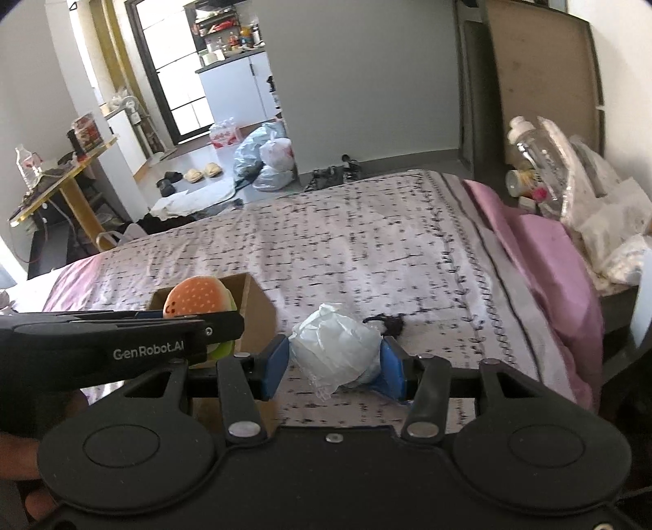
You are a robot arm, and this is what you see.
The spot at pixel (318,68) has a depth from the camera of 1.21 m.
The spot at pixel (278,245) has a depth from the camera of 0.56 m.
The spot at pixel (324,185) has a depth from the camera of 1.47 m.
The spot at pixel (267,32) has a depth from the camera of 1.05 m.
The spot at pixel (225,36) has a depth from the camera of 2.12 m.
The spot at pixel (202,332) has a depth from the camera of 0.12 m.
